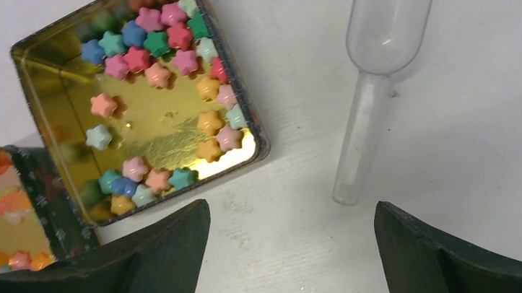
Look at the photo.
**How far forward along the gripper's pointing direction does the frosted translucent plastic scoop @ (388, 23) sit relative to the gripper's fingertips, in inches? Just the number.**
7.8

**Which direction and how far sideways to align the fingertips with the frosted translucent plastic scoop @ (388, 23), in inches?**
right: 3.4

